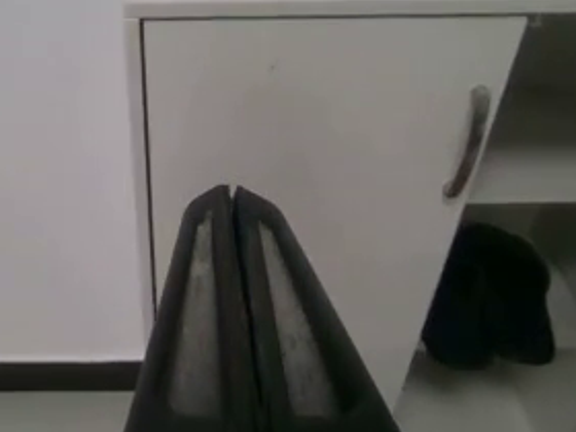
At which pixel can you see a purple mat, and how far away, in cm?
purple mat not found
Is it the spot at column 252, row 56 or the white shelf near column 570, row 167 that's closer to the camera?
the spot at column 252, row 56
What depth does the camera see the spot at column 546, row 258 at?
about 81.0cm
